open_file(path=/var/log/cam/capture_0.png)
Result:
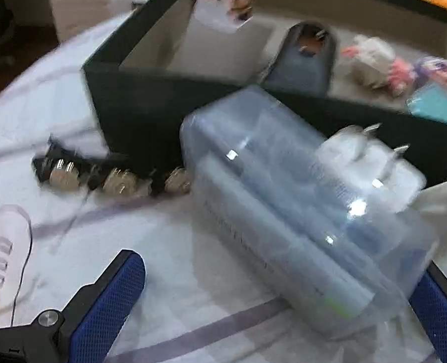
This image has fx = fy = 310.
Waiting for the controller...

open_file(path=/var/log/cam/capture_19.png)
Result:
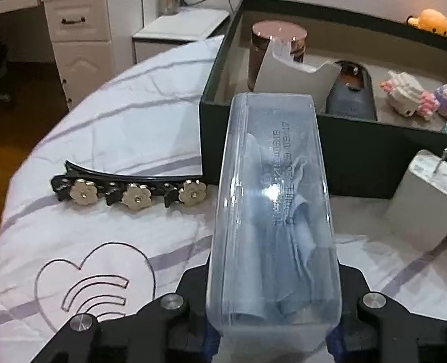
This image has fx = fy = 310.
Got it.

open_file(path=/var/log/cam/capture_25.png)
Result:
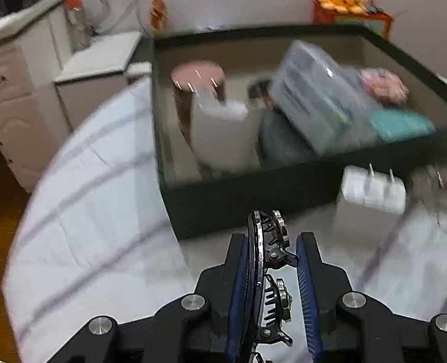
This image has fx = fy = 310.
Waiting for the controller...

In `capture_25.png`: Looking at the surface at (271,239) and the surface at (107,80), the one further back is the surface at (107,80).
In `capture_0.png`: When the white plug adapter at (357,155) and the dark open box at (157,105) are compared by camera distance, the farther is the dark open box.
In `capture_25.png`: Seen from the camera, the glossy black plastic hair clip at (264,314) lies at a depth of 4 inches.
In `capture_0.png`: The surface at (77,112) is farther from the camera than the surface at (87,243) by 2 inches.
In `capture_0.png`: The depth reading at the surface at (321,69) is 8 inches.
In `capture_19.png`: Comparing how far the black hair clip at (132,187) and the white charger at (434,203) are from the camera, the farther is the black hair clip.
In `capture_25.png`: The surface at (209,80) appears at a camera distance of 10 inches.
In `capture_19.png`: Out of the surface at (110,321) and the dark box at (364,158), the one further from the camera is the dark box at (364,158).
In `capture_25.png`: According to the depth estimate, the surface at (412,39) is 53 inches from the camera.
